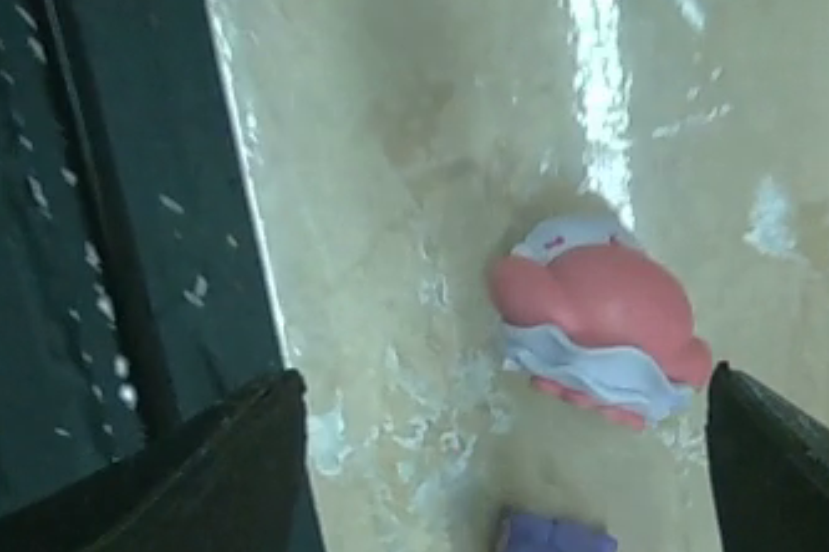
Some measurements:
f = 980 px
To grasp the pink toy at pixel (596,317), the gripper must open about 5.4 centimeters.
